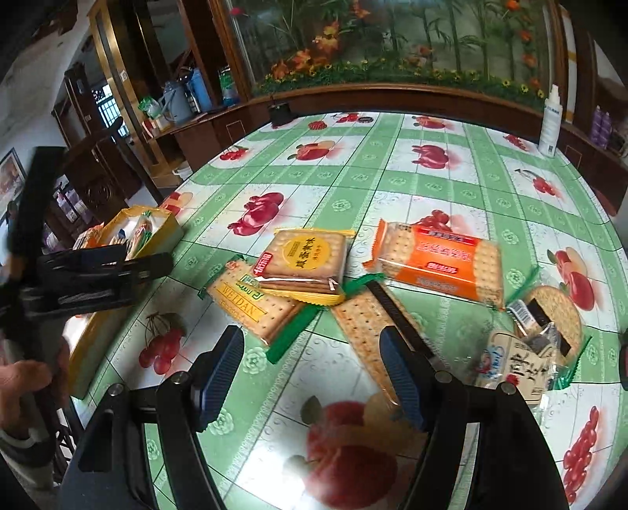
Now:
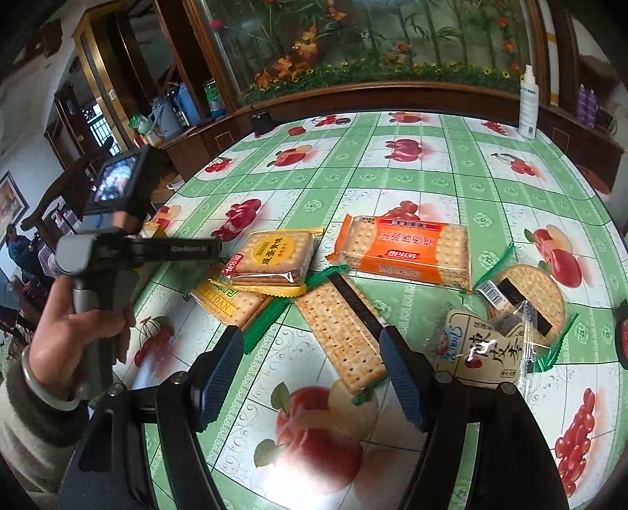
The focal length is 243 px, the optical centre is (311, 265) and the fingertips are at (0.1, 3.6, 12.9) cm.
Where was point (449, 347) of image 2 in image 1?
[491, 366]
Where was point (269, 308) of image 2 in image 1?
[300, 315]
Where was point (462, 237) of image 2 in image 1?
[497, 254]
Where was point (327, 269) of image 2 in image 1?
[364, 277]
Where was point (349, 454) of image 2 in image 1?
[383, 470]
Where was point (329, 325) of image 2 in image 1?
[369, 338]
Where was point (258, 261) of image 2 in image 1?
[291, 263]
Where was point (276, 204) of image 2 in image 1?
[301, 200]
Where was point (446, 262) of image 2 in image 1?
[483, 279]
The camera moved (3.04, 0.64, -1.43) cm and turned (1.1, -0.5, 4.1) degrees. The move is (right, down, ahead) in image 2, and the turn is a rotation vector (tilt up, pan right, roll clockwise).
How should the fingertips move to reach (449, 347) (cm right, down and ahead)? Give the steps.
In image 1: (491, 366)
Lens distortion: too large to triangulate
Depth ≈ 11.3 cm
Right of the camera ≈ 7.6 cm
Down from the camera ≈ 4.5 cm
From the fingertips = (right, down, depth) − fingertips = (7.6, 4.5, 11.3) − (0.1, 3.6, 12.9) = (7.5, 0.9, -1.6) cm
Between the fingers? no
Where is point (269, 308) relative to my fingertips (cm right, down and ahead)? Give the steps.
In image 1: (300, 315)
Lens distortion: small
Without the rotation = (300, 315) rotated by (-1.1, 0.5, -4.1) degrees = (306, 320)
Disparity in x = 306 − 269 = 37 px
Pixels from centre = 306 − 311 = -5 px
Depth = (focal length × move right − pixels from centre × move ahead) / disparity = (243 × 3.04 − (-5) × (-1.43)) / 37 = (738.72 − 7.15) / 37 = 731.57 / 37 = 19.8 cm
Right of the camera = (x − centre x) × depth / focal length = (269 − 311) × 19.8 / 243 = -3.4 cm
Down from the camera = (y − centre y) × depth / focal length = (308 − 265) × 19.8 / 243 = 3.5 cm
From the fingertips = (right, down, depth) − fingertips = (-3.4, 3.5, 19.8) − (0.1, 3.6, 12.9) = (-3.5, -0.1, 6.9) cm
Between the fingers? no
